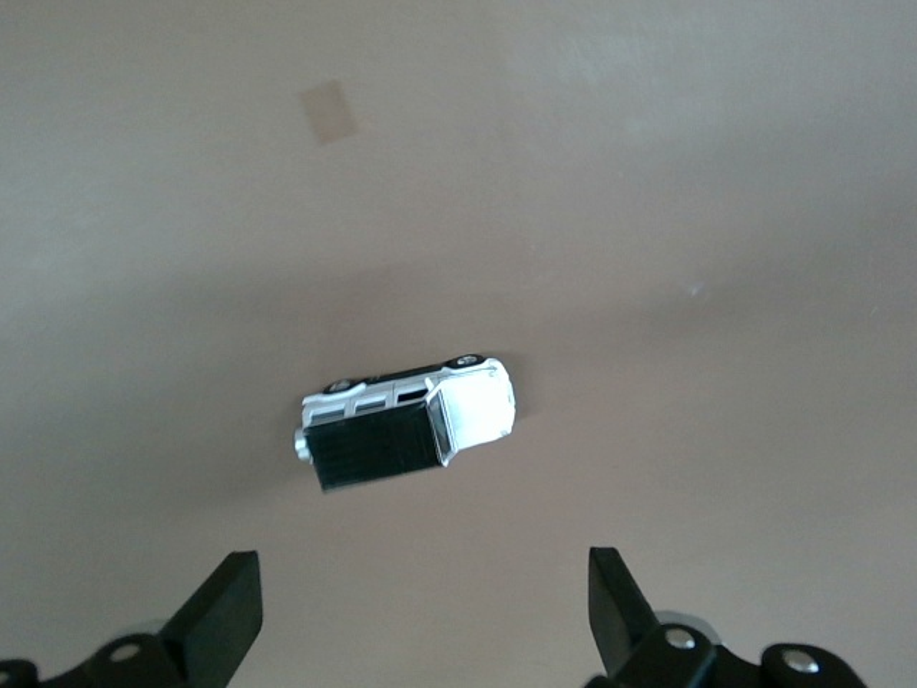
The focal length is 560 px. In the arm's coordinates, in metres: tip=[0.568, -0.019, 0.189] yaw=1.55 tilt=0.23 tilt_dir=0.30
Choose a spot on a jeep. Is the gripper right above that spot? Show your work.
Jeep: pixel (406, 426)
Spot straight below the gripper: (422, 354)
Offset right in the image ~ -0.011 m
Offset up in the image ~ -0.026 m
Image right, in the arm's axes = (cos(yaw), sin(yaw)) = (cos(1.55), sin(1.55)) = (0.021, 1.000)
Image up, in the arm's axes = (-sin(yaw), cos(yaw)) = (-1.000, 0.021)
Move = offset right * image right + offset up * image up = -0.011 * (0.021, 1.000) + (-0.026) * (-1.000, 0.021) = (0.026, -0.012) m
New position = tip + move = (0.568, -0.019) + (0.026, -0.012) = (0.594, -0.031) m
Distance to move = sqrt(0.026**2 + (-0.012)**2) = 0.029 m
Lined up (within 0.02 m)? 0.029 >= 0.02, so no
